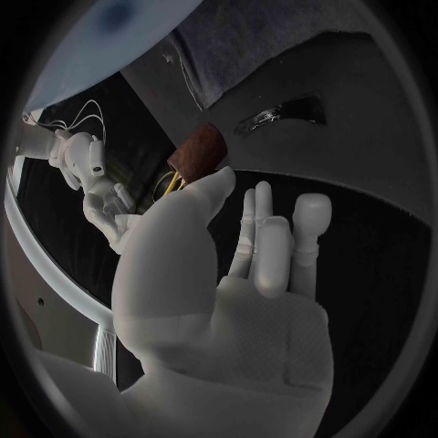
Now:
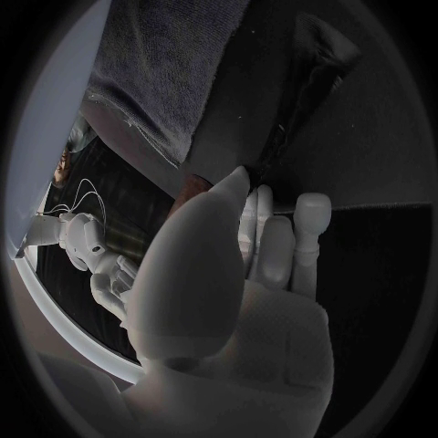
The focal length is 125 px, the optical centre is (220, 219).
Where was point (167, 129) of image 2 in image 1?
[206, 79]
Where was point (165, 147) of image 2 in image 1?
[197, 91]
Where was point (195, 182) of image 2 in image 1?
[210, 128]
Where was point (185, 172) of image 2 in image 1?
[202, 118]
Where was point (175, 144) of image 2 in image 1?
[206, 92]
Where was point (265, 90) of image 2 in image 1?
[279, 90]
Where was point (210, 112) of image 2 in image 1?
[243, 85]
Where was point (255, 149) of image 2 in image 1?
[262, 119]
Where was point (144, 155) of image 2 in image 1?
[164, 92]
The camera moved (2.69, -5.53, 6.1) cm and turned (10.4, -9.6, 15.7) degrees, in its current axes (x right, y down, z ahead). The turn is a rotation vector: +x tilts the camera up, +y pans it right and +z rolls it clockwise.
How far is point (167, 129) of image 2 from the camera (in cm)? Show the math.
Match in image 1: (206, 79)
Lens distortion: too large to triangulate
Depth ≈ 13.9 cm
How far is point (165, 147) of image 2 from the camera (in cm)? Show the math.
Match in image 1: (197, 91)
Lens distortion: too large to triangulate
Depth ≈ 16.9 cm
